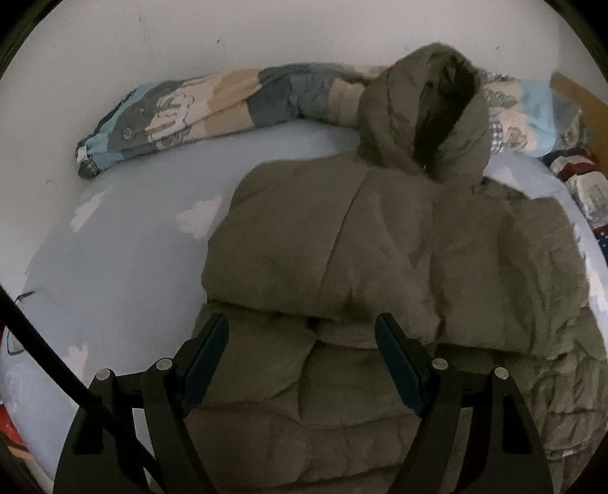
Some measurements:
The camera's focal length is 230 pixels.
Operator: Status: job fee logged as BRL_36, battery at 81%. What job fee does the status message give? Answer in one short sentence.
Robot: The job fee is BRL_36.
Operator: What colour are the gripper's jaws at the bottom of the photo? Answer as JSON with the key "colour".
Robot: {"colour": "black"}
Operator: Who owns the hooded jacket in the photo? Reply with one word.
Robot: Unknown
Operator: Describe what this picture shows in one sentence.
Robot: A gripper's black jaws point toward an olive hooded jacket laid out and partly folded on a pale blue sheet with white cloud shapes, with a rolled patterned blanket behind it against a wall.
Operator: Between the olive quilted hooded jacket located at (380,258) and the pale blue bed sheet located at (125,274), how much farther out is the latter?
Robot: 4.3 in
